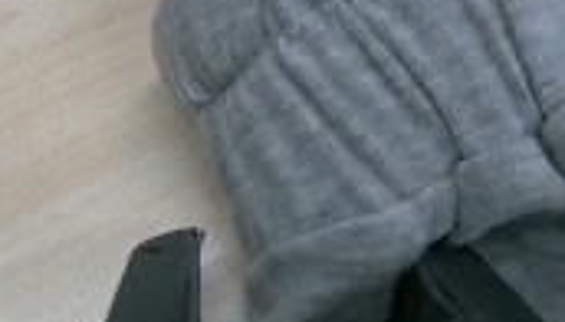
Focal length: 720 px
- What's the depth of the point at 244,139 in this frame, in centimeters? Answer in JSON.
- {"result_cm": 9.7}
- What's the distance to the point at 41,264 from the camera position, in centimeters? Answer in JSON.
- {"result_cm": 11.5}
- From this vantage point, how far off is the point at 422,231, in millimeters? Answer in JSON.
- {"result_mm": 86}
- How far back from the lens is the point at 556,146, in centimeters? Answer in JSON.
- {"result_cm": 8.8}
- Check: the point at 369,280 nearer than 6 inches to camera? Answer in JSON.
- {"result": true}
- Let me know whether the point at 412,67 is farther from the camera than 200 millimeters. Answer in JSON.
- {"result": false}
